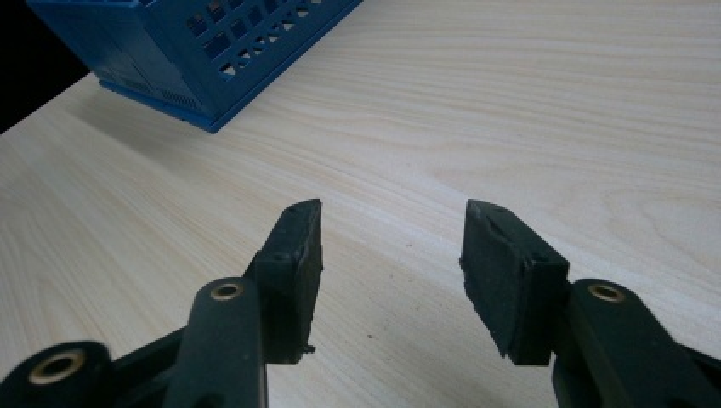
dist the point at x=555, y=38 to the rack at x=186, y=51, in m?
0.243
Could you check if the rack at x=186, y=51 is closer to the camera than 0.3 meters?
Yep.
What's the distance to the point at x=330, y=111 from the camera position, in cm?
25.6
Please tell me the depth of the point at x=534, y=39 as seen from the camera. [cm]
23.9
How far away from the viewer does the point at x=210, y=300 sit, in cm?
6.6
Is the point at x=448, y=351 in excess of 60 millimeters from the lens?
Yep.
